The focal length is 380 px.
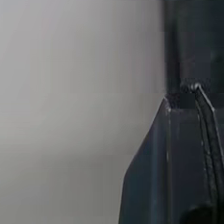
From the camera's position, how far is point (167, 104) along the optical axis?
75 millimetres

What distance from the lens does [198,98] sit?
3.02 inches

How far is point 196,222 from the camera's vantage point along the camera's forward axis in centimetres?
5.8

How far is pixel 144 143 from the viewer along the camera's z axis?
0.228 feet

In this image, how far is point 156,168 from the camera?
63 millimetres

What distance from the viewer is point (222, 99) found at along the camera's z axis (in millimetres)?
76
